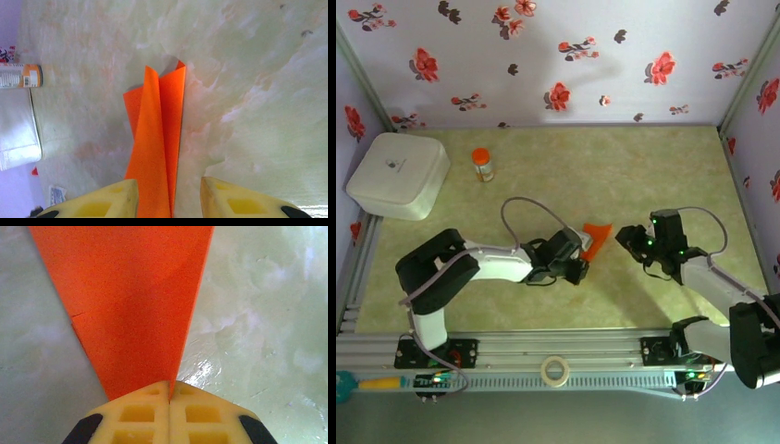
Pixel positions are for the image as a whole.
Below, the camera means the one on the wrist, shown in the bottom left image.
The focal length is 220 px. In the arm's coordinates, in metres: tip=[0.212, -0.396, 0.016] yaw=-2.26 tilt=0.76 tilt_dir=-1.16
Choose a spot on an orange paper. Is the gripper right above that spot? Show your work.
Orange paper: pixel (134, 278)
Where the gripper would land: (167, 378)
Offset right in the picture: about -0.017 m
Offset up in the picture: about 0.044 m
Picture right, in the arm's axes = (cos(yaw), sin(yaw)) = (cos(-2.26), sin(-2.26)) = (-0.636, -0.772)
Picture up, in the arm's axes = (-sin(yaw), cos(yaw)) = (0.772, -0.636)
Move = offset right * picture right + offset up * picture up = -0.017 * (-0.636, -0.772) + 0.044 * (0.772, -0.636) = (0.045, -0.015) m
Target = tip + move = (0.212, -0.396) + (0.045, -0.015) = (0.257, -0.411) m
Length of the move = sqrt(0.045^2 + (-0.015)^2) = 0.047 m
Lined up (within 0.02 m)? 0.047 >= 0.02, so no
